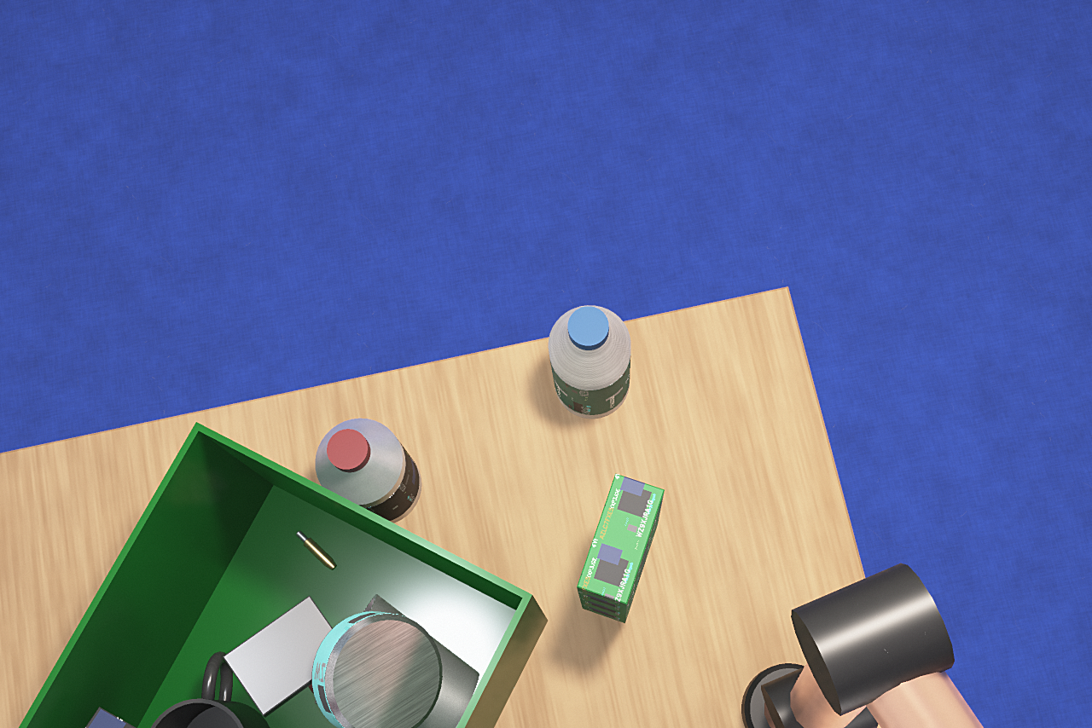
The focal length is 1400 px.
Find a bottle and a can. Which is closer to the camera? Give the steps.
Bottle: pixel (590, 361), depth: about 103.6 cm
Can: pixel (377, 673), depth: about 93.6 cm
Comparison: 93.6 < 103.6
Answer: can
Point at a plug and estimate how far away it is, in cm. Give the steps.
Pixel: (316, 551)
Opposite edges: (297, 532), (335, 568)
Apparent span = sqrt((335 - 297)^2 + (568 - 532)^2) = 52 px
Real span: about 4.4 cm
Depth = focal length * real span / apparent span = 1400 * 4.4 / 52 = 118.5 cm
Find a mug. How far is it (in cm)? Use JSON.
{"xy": [207, 713], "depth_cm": 111.6}
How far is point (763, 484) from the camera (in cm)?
114.8
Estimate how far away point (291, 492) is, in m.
1.130
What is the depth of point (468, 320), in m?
2.049
